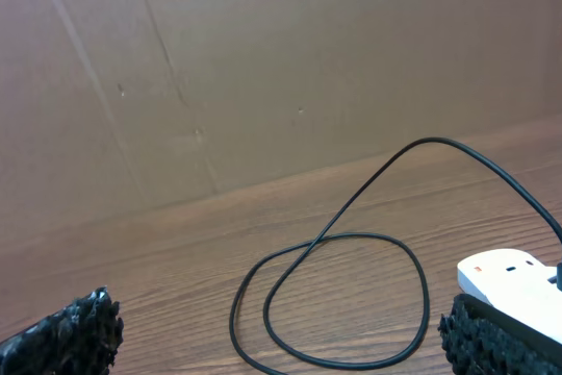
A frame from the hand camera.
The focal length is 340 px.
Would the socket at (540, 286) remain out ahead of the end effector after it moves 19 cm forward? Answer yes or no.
No.
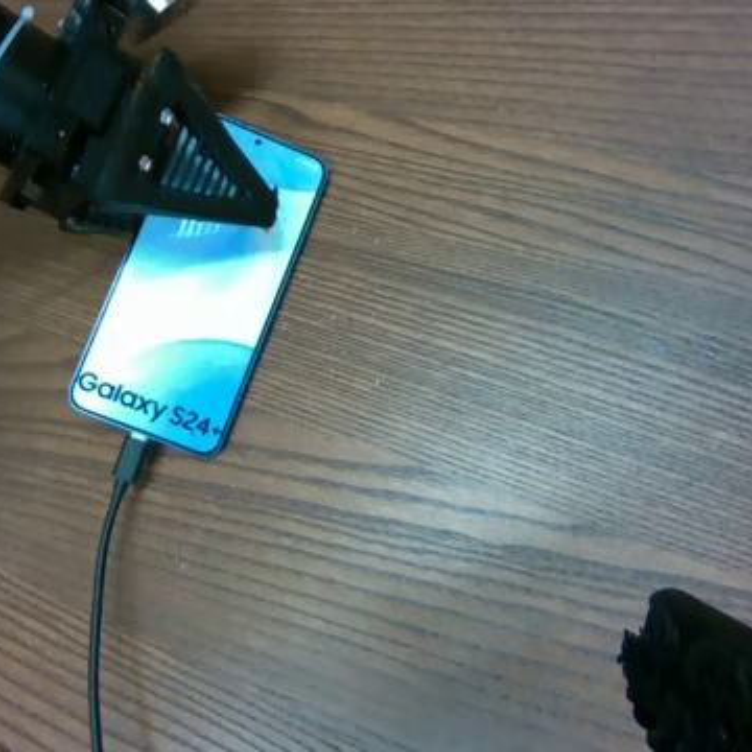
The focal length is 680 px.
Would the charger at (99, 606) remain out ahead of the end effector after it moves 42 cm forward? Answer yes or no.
No.
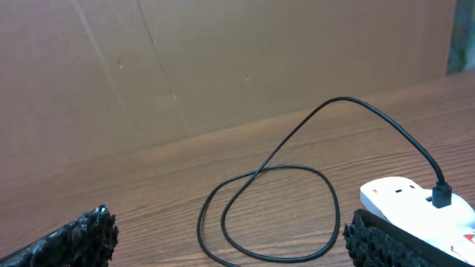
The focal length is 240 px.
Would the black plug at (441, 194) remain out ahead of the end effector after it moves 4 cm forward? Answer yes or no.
Yes.
